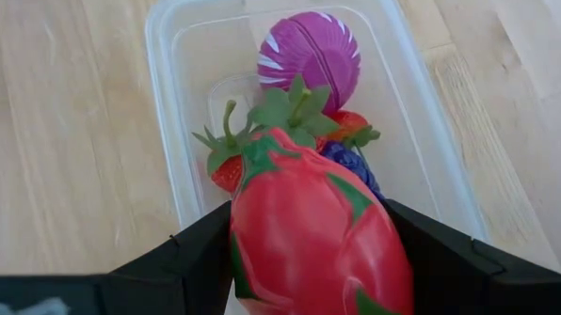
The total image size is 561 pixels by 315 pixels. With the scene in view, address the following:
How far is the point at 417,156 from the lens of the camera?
0.194 meters

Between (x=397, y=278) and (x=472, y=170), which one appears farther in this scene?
(x=472, y=170)

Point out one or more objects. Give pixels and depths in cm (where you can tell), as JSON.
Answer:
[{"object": "red fruit", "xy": [317, 248], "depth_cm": 6.7}, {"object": "blue berry", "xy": [355, 168]}, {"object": "tupperware", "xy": [174, 102], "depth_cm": 17.8}]

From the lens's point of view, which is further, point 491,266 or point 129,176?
point 129,176

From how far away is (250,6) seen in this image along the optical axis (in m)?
0.201

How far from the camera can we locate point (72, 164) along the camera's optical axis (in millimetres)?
160

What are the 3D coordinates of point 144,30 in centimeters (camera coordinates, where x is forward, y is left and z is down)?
(18.5, 8.3, -7.7)

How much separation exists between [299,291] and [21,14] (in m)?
0.219

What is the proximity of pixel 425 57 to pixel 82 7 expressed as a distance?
8.83 inches

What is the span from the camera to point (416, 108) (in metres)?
0.203

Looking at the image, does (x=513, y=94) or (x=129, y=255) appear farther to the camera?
(x=513, y=94)

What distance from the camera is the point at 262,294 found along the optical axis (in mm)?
69

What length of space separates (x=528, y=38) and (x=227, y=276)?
0.926 ft

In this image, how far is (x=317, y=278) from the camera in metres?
0.066

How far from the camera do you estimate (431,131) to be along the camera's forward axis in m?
0.201

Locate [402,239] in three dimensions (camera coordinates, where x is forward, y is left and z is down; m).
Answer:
(0.087, -0.035, 0.023)

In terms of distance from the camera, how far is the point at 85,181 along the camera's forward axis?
160 millimetres

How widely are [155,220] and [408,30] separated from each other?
20.8cm
